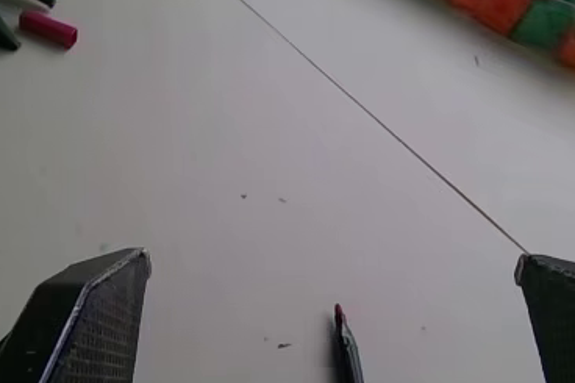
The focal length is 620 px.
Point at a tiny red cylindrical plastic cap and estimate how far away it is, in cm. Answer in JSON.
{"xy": [58, 32], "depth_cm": 35.8}
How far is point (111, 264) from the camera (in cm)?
8.8
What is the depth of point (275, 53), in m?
0.42
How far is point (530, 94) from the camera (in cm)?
48.3
